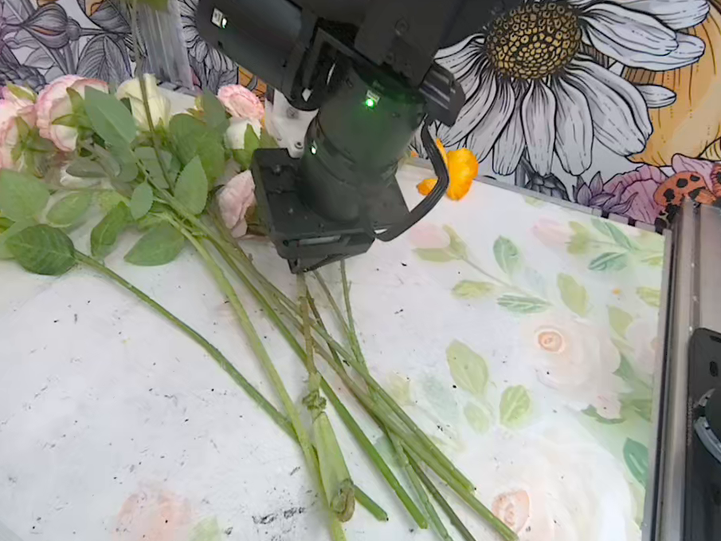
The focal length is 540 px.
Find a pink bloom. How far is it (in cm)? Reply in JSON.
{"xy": [234, 199], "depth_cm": 50.3}
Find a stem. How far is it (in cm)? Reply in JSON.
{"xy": [96, 265], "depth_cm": 46.7}
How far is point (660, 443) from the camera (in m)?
0.388
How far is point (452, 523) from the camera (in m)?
0.334
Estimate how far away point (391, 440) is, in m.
0.374
